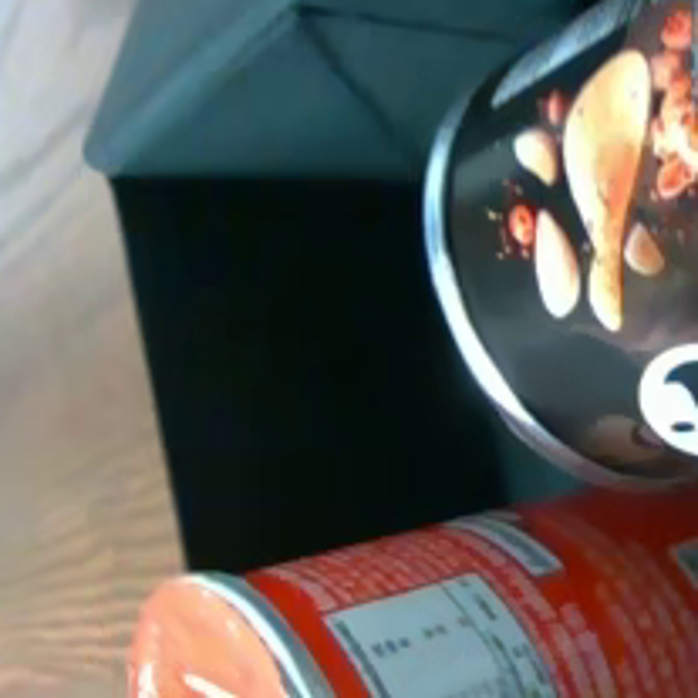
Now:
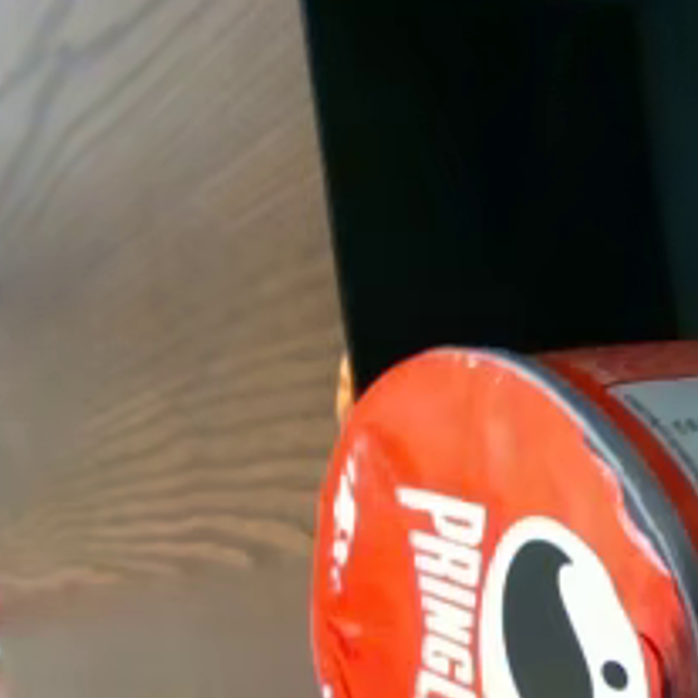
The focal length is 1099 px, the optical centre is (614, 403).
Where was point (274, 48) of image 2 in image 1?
hidden
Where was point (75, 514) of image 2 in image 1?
[17, 616]
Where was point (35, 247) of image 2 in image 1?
out of view
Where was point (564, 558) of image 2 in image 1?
out of view
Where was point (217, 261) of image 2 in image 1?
[124, 384]
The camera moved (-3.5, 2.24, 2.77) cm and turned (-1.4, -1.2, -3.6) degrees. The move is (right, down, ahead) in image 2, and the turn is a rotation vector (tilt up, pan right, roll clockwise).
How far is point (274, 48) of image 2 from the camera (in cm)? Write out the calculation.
Match in image 1: hidden, so can't triangulate
Depth: about 35.1 cm
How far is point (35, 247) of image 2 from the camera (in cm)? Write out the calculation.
Match in image 1: out of view, so can't triangulate
Depth: about 56.9 cm
